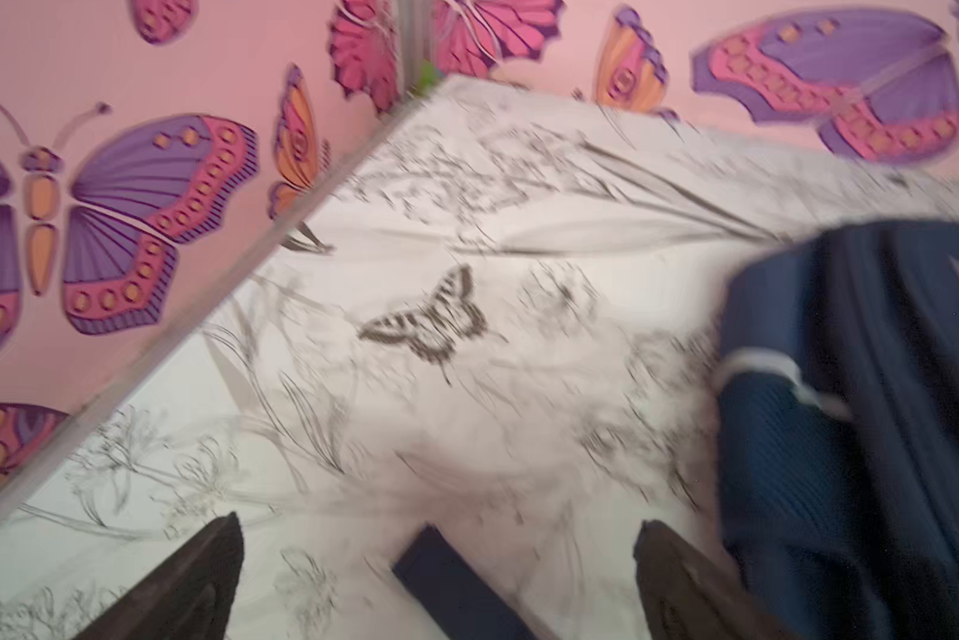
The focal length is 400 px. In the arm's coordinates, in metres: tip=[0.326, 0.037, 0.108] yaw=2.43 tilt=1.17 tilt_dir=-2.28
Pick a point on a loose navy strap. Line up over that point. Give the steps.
Loose navy strap: pixel (462, 590)
Where the gripper would land: (442, 602)
Error right in the picture ≈ 0.009 m
Error up in the picture ≈ 0.004 m
Picture right, in the arm's axes = (cos(yaw), sin(yaw)) = (cos(2.43), sin(2.43)) = (-0.757, 0.653)
Picture up, in the arm's axes = (-sin(yaw), cos(yaw)) = (-0.653, -0.757)
Move = error right · picture right + error up · picture up = 0.009 · (-0.757, 0.653) + 0.004 · (-0.653, -0.757) = (-0.009, 0.003) m
Target = tip + move = (0.326, 0.037) + (-0.009, 0.003) = (0.317, 0.040) m
Length of the move = √((-0.009)² + 0.003²) = 0.009 m
Lined up already (within 0.02 m)? 0.009 < 0.02, so yes
